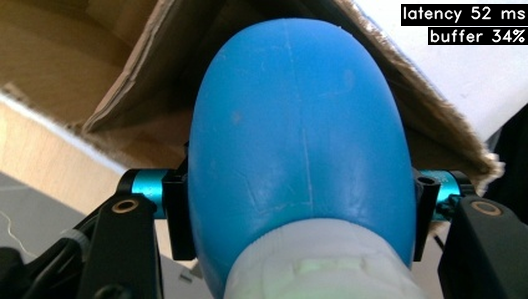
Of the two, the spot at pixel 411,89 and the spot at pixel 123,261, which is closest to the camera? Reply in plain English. Comparing the spot at pixel 411,89 and the spot at pixel 123,261, the smaller distance from the camera belongs to the spot at pixel 123,261.
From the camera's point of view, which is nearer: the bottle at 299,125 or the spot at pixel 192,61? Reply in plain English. Comparing the bottle at 299,125 and the spot at pixel 192,61, the smaller distance from the camera belongs to the bottle at 299,125.
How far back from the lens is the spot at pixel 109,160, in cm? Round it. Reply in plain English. The z-distance from the camera to the spot at pixel 109,160 is 8 cm.
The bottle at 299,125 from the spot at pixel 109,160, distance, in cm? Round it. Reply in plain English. The distance from the bottle at 299,125 to the spot at pixel 109,160 is 6 cm.
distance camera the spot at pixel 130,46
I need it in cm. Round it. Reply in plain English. The camera sees the spot at pixel 130,46 at a depth of 24 cm.
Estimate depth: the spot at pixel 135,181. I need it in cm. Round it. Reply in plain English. The z-distance from the camera to the spot at pixel 135,181 is 9 cm.
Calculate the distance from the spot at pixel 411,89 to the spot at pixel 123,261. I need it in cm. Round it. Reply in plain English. The 3D distance between the spot at pixel 411,89 and the spot at pixel 123,261 comes to 11 cm.
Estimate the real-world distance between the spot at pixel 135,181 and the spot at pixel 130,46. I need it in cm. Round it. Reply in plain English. The distance separating the spot at pixel 135,181 and the spot at pixel 130,46 is roughly 20 cm.
